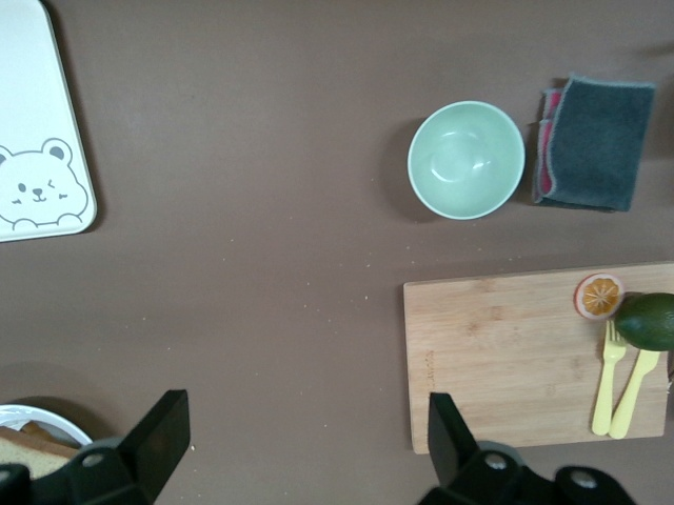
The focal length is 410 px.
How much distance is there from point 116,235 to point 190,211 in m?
0.10

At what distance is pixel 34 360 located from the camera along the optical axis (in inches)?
21.05

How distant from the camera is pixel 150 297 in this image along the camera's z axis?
0.51m

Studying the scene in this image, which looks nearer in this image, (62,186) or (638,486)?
(62,186)

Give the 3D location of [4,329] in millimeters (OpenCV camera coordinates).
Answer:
(-436, 99, 526)

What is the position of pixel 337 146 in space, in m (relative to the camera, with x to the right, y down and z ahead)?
(-0.002, -0.124, 0.468)

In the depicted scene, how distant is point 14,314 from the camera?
52.1 centimetres

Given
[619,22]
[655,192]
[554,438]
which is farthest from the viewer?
[554,438]

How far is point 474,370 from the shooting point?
512 millimetres

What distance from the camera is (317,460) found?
560 mm

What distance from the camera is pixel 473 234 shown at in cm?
48.8

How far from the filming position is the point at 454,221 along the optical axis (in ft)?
1.59

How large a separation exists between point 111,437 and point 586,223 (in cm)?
68.0

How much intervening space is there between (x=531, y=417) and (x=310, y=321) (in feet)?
1.03

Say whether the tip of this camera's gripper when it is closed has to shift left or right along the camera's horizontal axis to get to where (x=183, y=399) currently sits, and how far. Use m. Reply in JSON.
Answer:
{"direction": "left", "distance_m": 0.046}

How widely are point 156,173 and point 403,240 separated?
304mm

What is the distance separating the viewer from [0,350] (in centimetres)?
53.2

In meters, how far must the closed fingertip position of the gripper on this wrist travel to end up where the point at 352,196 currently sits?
0.34

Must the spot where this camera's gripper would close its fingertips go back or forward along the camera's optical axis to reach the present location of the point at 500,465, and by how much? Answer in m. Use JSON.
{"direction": "back", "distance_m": 0.062}

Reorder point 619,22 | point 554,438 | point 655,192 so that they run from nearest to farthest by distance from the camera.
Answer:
point 619,22 < point 655,192 < point 554,438

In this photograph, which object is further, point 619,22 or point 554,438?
point 554,438

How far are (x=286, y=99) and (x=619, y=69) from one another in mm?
370

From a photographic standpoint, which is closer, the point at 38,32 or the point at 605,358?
the point at 38,32

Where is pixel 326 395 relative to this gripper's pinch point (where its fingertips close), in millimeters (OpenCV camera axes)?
(-6, 127, 374)

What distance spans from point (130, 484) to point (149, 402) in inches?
20.39

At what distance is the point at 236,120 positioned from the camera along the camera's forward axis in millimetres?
464

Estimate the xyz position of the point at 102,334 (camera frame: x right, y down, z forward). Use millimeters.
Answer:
(-307, 104, 525)
